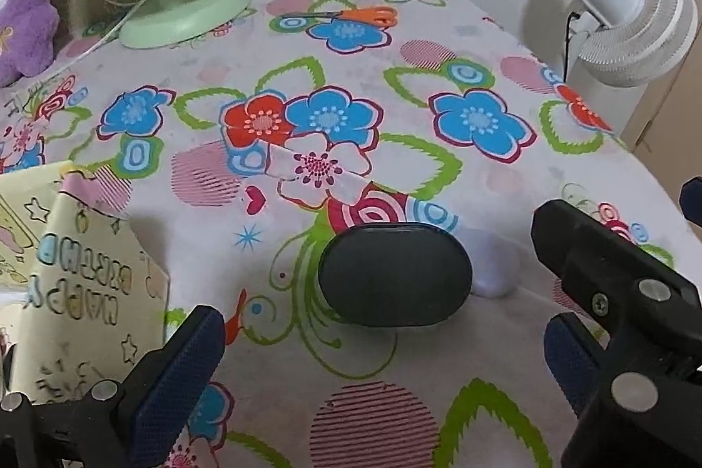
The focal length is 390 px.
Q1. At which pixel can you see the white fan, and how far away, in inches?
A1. (629, 19), 20.6 inches

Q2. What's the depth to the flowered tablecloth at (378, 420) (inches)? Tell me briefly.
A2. Approximately 6.0 inches.

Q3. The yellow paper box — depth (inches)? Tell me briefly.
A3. Roughly 3.7 inches.

